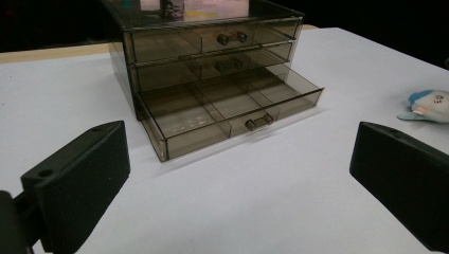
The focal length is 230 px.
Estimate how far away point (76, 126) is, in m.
0.251
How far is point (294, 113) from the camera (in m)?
0.309
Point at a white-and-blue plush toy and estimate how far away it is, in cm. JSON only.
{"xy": [429, 101], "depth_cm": 31.0}
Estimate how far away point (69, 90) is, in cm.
30.0
